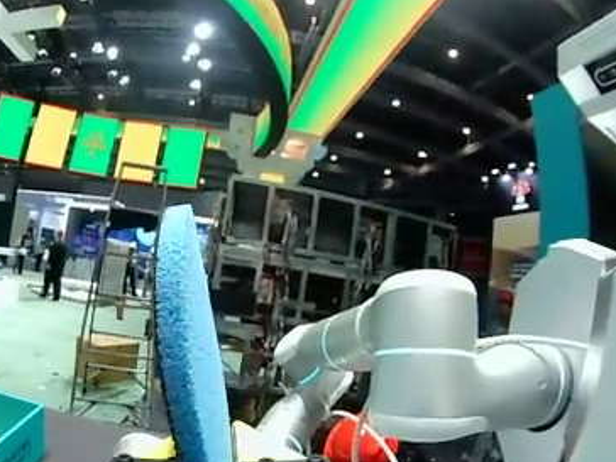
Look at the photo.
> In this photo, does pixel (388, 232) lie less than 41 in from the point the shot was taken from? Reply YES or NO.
NO
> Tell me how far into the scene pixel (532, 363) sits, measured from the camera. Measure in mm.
362 mm from the camera.
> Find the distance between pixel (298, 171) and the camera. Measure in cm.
I'd say 736.3 cm.
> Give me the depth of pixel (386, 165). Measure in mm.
It's roughly 7755 mm from the lens.
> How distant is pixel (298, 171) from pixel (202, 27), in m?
Straight line: 3.495 m.
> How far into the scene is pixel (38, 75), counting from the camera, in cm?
Roughly 534.0 cm.
